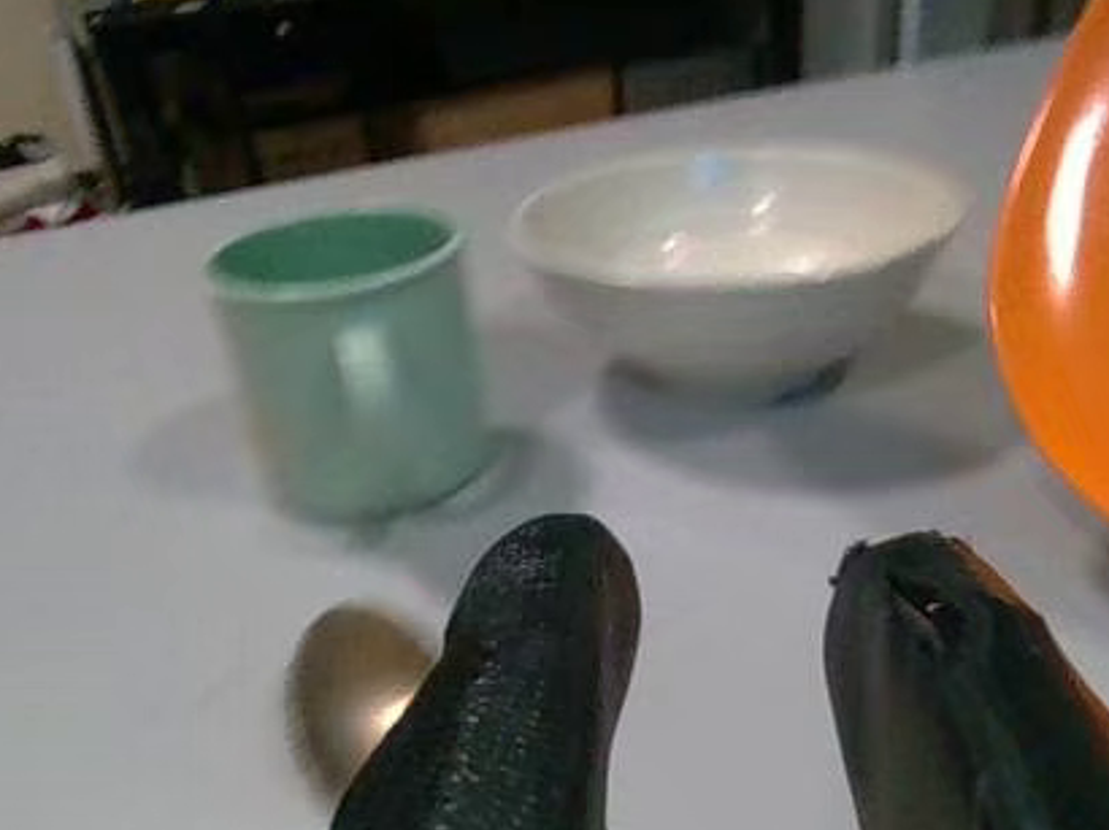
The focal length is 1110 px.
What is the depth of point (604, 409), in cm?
40.5
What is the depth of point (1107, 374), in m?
0.30
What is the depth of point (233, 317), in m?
0.31
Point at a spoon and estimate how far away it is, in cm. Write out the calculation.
Location: (355, 688)
Edge pixels: (294, 751), (396, 614)
Span in the image = √((396 - 294)² + (751 - 614)²) = 171 px
Physical span ≈ 4.1 cm
Distance = focal length · physical span / span in the image = 1110 · 4.1 / 171 = 26.6 cm
